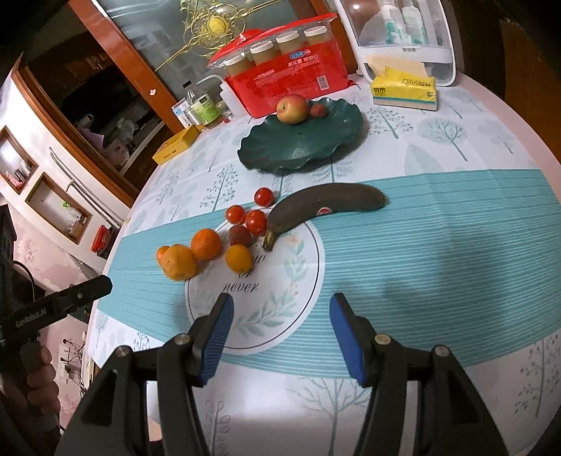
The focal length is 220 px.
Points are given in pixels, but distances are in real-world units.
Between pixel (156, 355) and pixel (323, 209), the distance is 22 centimeters.
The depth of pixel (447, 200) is 19 centimeters.
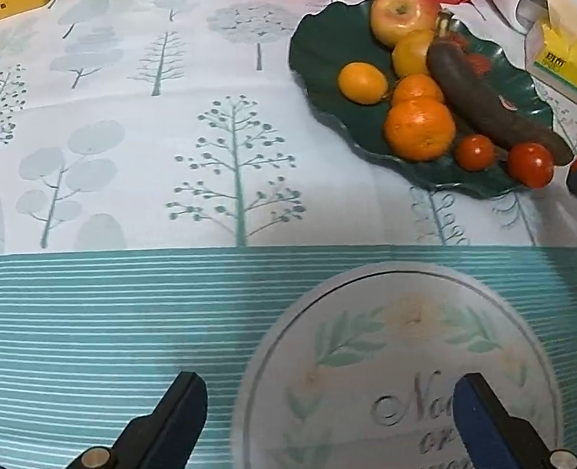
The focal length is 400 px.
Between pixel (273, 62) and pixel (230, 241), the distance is 17 centimeters.
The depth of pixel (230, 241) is 23 centimeters.
